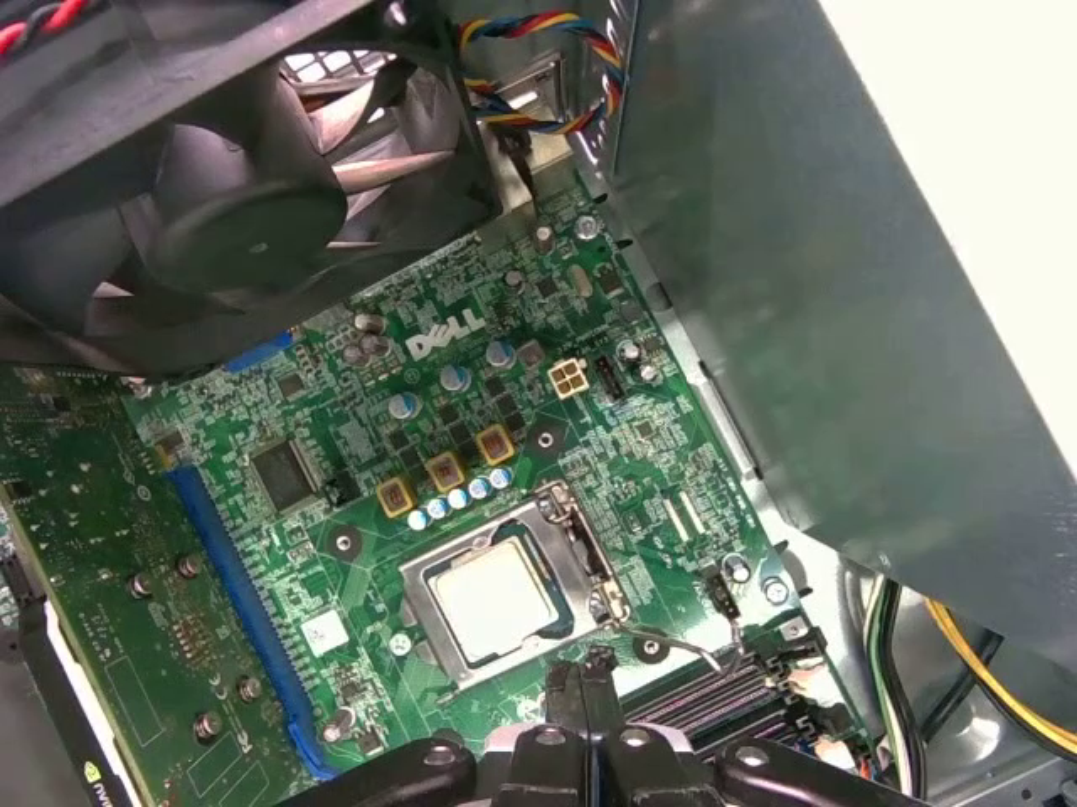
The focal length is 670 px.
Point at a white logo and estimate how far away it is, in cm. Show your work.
Position in the image: (421, 345)
Opposite edges: (409, 351), (475, 318)
Apparent size = √((475 - 409)² + (351 - 318)²) = 74 px
Real size ≈ 2.4 cm
Depth = focal length × real size / apparent size = 670 × 2.4 / 74 = 21.7 cm
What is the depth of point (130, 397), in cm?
21.7
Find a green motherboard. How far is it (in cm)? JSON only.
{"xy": [498, 387], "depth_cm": 21.8}
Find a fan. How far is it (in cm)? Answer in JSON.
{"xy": [281, 192], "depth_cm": 11.2}
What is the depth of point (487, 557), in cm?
21.2
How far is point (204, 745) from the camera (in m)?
0.170
